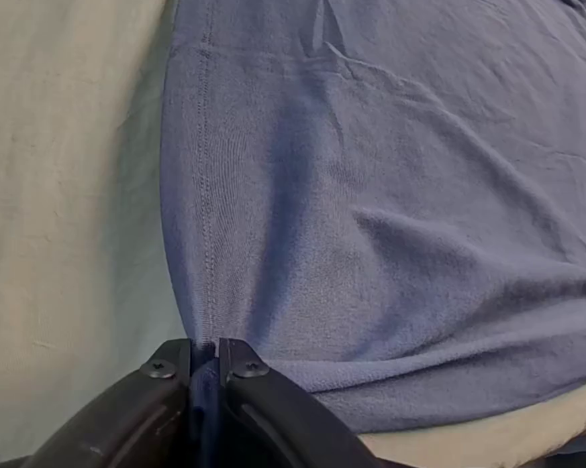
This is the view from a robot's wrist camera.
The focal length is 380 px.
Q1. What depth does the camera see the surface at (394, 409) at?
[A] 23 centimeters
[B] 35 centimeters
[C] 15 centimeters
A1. [C] 15 centimeters

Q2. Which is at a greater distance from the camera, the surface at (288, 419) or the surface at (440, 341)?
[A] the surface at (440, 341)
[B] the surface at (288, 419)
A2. [A] the surface at (440, 341)

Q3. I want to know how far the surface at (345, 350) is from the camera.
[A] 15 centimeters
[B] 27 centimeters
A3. [A] 15 centimeters

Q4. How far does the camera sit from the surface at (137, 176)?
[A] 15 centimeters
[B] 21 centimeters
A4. [A] 15 centimeters

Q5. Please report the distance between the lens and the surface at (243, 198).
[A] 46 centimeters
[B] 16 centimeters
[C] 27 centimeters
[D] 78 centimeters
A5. [B] 16 centimeters

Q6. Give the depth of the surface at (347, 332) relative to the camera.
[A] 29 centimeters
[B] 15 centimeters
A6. [B] 15 centimeters

